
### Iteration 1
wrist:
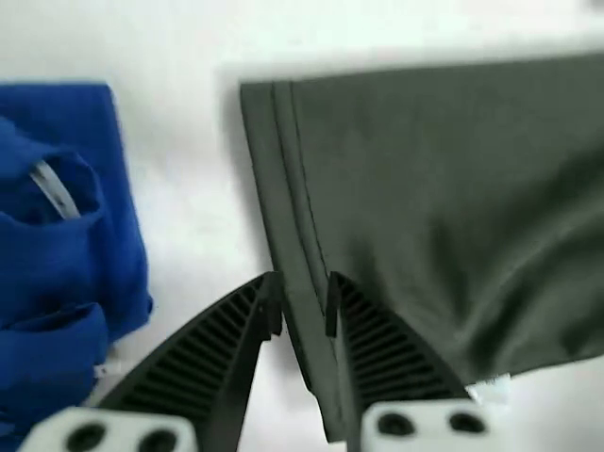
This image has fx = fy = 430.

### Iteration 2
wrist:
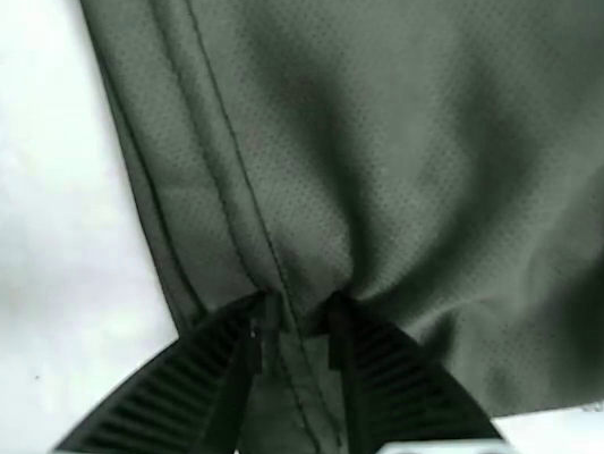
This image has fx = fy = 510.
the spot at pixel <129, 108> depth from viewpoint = 11.0 cm
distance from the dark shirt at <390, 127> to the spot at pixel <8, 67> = 8.3 cm
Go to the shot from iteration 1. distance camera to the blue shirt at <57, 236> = 14.7 cm
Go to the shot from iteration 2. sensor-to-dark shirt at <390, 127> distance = 11.3 cm
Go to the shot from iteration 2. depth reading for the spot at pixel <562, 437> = 14.0 cm
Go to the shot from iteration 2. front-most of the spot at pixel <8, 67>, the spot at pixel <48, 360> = the spot at pixel <8, 67>
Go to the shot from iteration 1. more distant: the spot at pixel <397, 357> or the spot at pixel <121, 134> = the spot at pixel <121, 134>
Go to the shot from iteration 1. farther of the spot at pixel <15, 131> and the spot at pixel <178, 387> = the spot at pixel <15, 131>
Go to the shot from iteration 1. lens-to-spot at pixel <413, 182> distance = 18.5 cm
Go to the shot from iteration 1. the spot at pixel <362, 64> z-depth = 16.1 cm
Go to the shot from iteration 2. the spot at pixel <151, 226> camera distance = 11.9 cm
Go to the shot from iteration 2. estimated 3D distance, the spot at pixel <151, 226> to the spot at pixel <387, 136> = 5.8 cm
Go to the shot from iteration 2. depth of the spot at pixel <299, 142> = 11.6 cm
